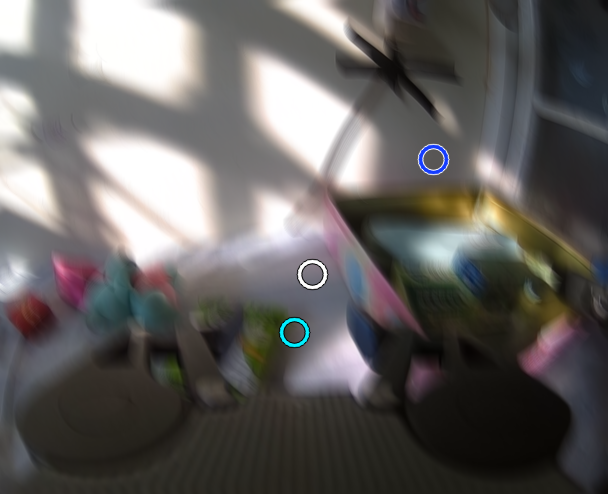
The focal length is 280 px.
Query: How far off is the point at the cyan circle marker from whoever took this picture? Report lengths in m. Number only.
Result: 0.258
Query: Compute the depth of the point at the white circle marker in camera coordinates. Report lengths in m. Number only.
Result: 0.340
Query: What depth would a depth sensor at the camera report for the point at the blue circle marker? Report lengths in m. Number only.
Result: 0.453
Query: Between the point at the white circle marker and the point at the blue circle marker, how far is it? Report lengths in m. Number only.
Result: 0.317
